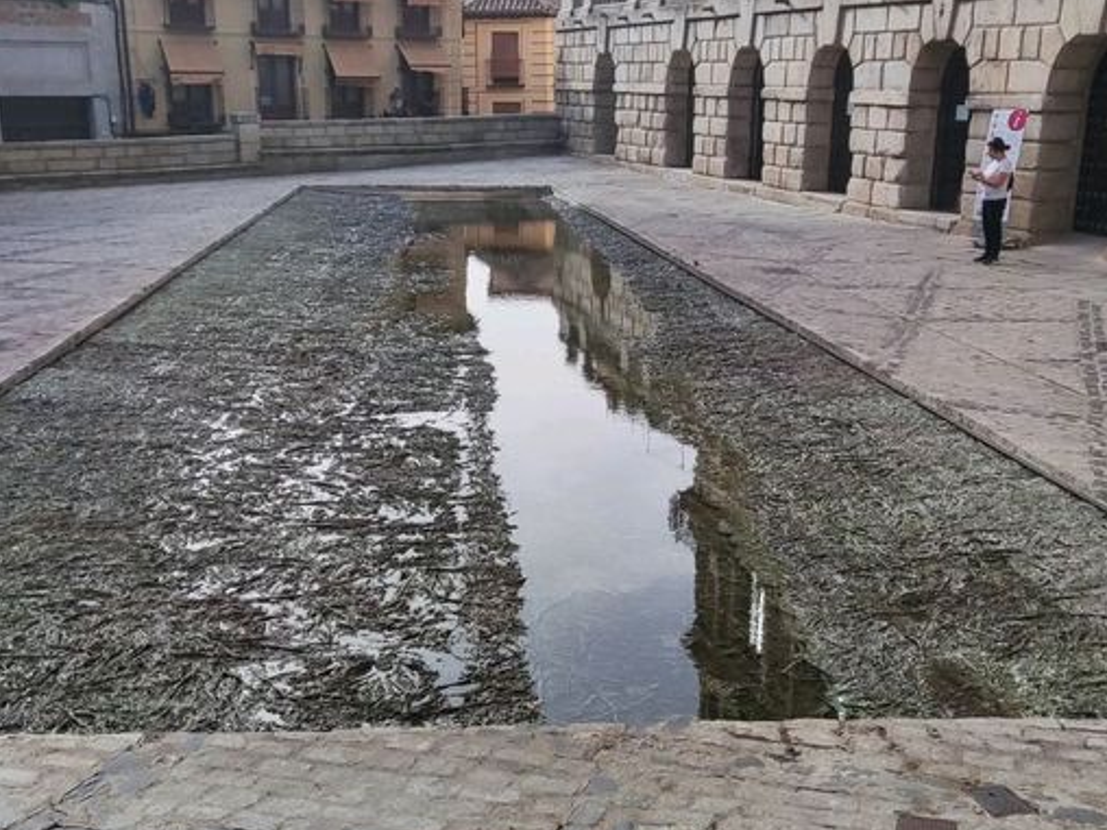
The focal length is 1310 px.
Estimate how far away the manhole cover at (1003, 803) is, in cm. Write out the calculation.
Edge pixels: (970, 790), (1037, 813)
Actual size ≈ 23.3 cm
Size in the image = √((1037 − 970)² + (813 − 790)²) = 71 px
Distance from the camera = focal length × actual size / size in the image = 1310 × 23.3 / 71 = 429.9 cm
